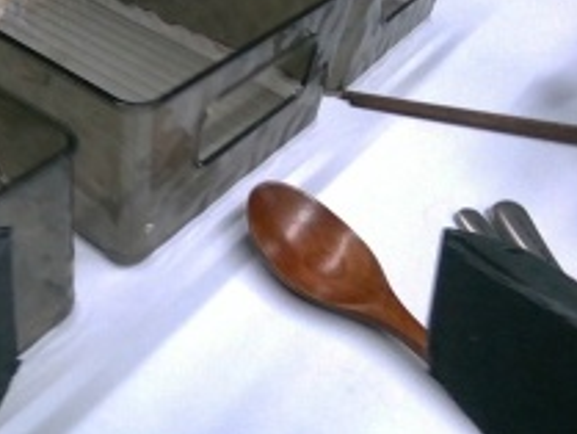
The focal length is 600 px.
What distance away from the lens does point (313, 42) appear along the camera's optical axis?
0.867 feet

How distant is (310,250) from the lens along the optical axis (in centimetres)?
23.7

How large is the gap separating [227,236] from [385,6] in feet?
0.536

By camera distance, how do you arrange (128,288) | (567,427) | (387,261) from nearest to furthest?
(567,427) < (128,288) < (387,261)

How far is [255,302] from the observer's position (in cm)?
23.2

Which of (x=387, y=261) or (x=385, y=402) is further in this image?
(x=387, y=261)

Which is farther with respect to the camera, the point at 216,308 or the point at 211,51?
the point at 211,51

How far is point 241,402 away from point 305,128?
0.161 meters

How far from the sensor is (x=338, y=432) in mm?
202

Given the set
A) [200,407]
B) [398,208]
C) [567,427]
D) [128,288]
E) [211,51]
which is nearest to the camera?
[567,427]

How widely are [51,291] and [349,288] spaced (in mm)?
109

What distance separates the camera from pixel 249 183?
0.916 feet

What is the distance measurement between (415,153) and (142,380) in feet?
0.623

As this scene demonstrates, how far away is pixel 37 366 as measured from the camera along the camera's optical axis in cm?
19.1

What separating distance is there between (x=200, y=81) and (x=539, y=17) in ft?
1.156

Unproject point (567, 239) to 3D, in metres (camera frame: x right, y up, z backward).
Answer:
(0.123, -0.010, -0.299)

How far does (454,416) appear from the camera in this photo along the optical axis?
0.218 meters

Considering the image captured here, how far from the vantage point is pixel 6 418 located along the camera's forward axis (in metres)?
0.176

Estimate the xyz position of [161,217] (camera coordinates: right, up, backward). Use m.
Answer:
(-0.049, 0.000, -0.228)

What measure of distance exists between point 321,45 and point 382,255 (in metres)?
0.096

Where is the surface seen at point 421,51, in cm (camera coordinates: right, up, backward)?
(8.1, 10.5, -40.4)

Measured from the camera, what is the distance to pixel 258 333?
222 mm

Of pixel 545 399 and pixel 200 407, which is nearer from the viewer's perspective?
pixel 545 399
